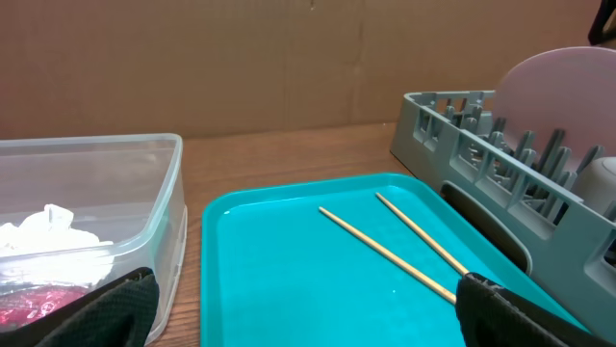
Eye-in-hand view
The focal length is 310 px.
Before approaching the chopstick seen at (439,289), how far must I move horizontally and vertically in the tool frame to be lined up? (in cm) right by 12.6 centimeters, then down by 15.9 centimeters
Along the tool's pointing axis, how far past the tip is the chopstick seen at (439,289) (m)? 0.150 meters
